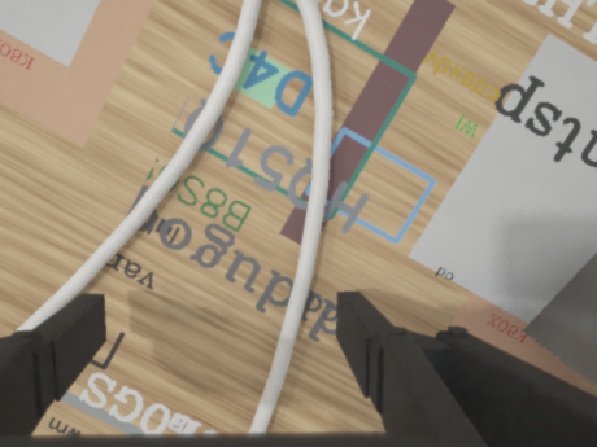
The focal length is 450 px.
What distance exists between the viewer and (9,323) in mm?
163

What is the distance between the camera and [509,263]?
6.85 inches

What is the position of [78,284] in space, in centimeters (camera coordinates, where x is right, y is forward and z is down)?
(-7.9, 15.7, 2.2)

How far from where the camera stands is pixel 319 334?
0.570 feet

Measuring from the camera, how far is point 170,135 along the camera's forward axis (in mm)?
155

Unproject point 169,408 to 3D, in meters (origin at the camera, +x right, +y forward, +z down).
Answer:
(-0.051, 0.175, 0.072)

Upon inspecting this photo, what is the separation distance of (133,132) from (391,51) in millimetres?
94

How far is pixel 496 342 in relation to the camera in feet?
0.589

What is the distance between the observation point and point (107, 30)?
14.7cm

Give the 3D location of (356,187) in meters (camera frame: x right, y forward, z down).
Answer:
(0.020, 0.164, -0.013)

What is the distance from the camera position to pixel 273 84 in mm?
155

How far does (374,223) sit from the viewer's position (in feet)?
0.549

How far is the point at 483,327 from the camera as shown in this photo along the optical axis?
17.8cm
